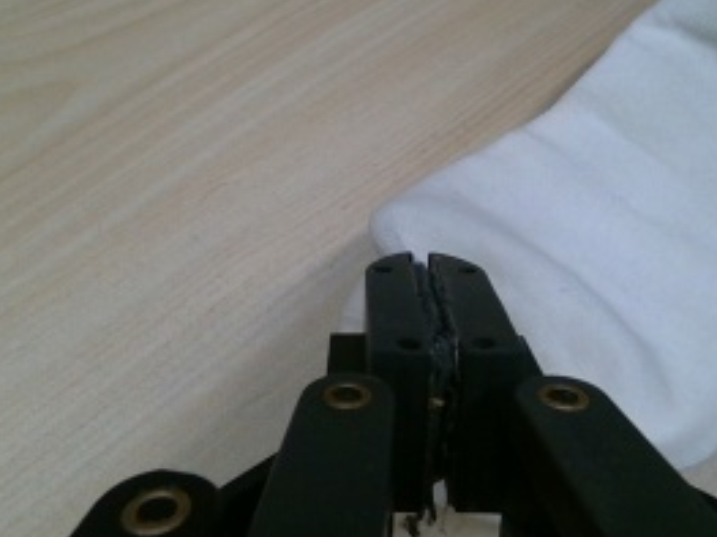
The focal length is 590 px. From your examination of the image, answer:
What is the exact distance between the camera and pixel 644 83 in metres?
0.174

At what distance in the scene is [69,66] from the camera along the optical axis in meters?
0.184

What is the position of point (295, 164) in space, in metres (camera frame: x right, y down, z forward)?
(-0.018, -0.030, 0.173)

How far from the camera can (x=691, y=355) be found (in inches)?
4.98

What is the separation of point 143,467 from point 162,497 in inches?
3.02

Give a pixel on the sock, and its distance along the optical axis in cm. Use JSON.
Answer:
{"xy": [666, 241], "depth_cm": 14.8}

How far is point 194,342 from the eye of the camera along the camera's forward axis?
145 mm

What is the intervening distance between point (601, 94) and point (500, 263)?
0.082m

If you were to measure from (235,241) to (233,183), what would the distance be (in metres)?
0.019

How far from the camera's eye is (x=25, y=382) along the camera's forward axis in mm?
137

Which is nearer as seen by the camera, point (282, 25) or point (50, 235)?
point (50, 235)

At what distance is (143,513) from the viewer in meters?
0.059

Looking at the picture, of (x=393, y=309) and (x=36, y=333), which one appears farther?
(x=36, y=333)

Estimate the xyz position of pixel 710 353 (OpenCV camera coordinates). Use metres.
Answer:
(0.078, 0.019, 0.129)

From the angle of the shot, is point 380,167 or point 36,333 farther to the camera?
point 380,167

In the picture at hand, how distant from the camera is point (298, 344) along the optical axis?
0.146 m

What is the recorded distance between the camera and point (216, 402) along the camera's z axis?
0.138 meters

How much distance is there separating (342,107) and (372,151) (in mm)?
19
